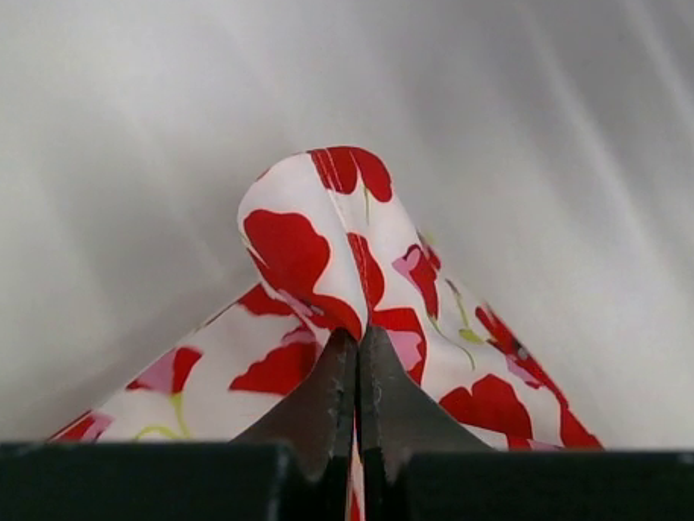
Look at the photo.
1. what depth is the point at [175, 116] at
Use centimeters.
The camera sees the point at [175, 116] at a depth of 27.3 cm.
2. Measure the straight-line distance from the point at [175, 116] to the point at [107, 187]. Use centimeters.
The estimated distance from the point at [107, 187] to the point at [175, 116] is 4.5 cm.
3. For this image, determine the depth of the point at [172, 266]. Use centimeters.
The z-distance from the camera to the point at [172, 266] is 26.0 cm.
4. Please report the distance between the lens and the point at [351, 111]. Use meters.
The camera sees the point at [351, 111] at a depth of 0.301 m.
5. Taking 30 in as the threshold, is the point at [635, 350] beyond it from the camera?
No
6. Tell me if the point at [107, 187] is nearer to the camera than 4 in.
No
